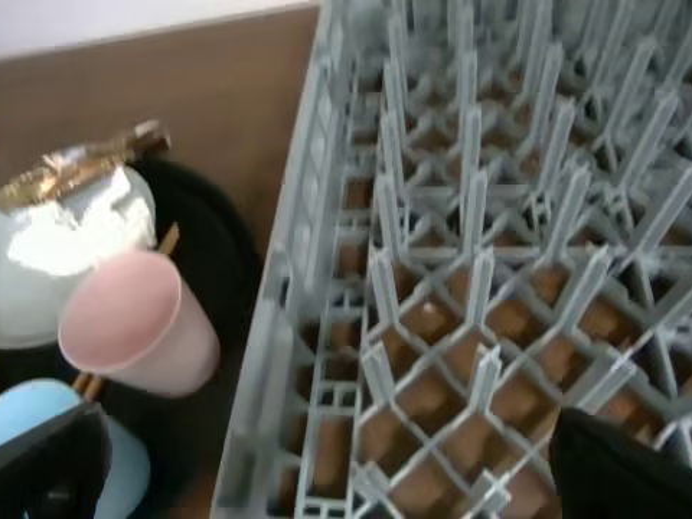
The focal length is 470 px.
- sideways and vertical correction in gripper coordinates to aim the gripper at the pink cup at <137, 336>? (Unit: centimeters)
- The sideways and vertical offset from the gripper's axis to the pink cup at <137, 336> is 12.6 centimeters to the left and 10.4 centimeters down.
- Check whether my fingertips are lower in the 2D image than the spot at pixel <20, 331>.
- Yes.
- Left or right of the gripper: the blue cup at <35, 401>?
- left
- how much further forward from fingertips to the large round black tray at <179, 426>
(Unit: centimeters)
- Approximately 17.0 centimeters.
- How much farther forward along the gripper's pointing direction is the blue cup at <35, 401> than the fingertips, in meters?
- Something like 0.129 meters.
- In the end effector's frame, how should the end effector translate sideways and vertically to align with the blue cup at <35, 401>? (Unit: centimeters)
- To center the blue cup at <35, 401> on the tool axis, the gripper moves 16.3 centimeters to the left and 10.9 centimeters down.
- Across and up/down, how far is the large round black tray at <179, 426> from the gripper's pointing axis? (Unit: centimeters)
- It's 10.2 centimeters to the left and 16.6 centimeters down.
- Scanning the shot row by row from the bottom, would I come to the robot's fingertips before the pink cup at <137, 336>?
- Yes.
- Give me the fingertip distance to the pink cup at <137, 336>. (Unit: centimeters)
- roughly 24.8 centimeters
